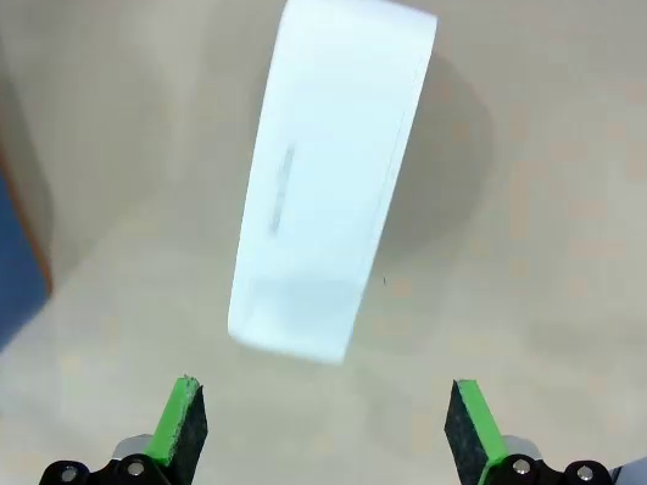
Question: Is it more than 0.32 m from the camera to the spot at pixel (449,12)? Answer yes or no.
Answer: no

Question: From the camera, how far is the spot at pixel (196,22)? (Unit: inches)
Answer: Its depth is about 7.5 in.

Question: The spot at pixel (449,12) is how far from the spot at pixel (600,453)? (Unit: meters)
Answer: Roughly 0.304 m.

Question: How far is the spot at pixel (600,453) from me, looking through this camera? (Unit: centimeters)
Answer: I'd say 25.1 cm.

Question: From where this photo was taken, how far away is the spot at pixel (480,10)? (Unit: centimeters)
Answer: Roughly 17.2 cm.

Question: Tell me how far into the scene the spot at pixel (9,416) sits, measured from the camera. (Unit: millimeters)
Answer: About 335 mm from the camera.

